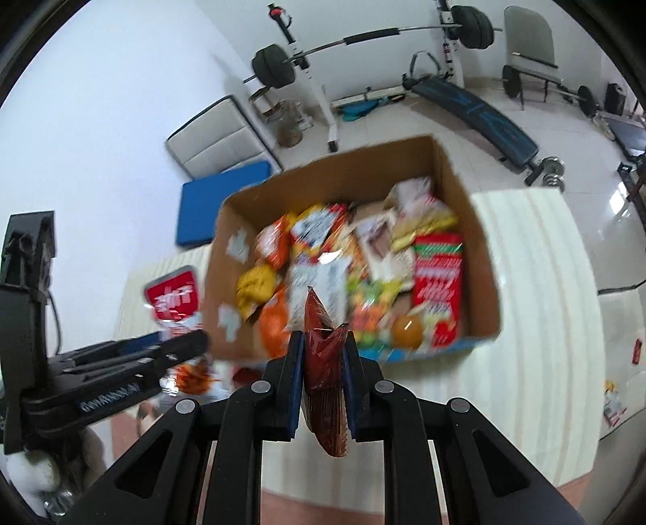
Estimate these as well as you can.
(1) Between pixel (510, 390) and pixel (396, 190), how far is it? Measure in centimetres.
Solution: It comes to 31 cm.
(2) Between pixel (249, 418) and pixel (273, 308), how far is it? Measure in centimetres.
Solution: It comes to 28 cm.
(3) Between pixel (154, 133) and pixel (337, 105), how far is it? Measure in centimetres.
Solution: It comes to 141 cm.
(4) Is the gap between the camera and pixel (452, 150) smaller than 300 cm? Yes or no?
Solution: Yes
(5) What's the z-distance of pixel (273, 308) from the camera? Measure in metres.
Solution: It's about 0.33 m away.
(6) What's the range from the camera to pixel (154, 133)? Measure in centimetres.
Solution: 79 cm.
